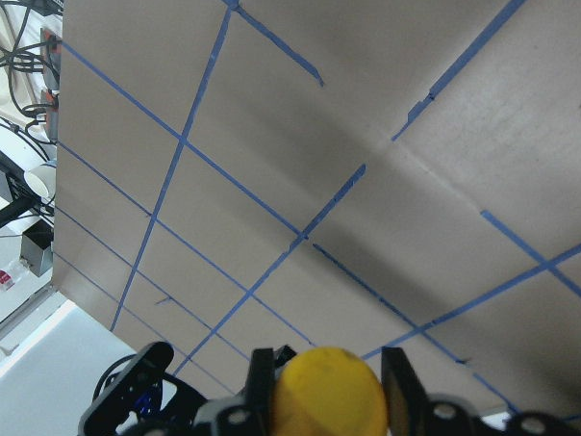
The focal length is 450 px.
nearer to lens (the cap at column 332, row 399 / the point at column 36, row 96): The cap at column 332, row 399.
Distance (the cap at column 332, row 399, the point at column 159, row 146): 26 in.
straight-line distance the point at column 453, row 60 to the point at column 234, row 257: 21 in.
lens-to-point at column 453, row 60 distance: 17 in.
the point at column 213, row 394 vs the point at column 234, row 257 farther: The point at column 213, row 394.
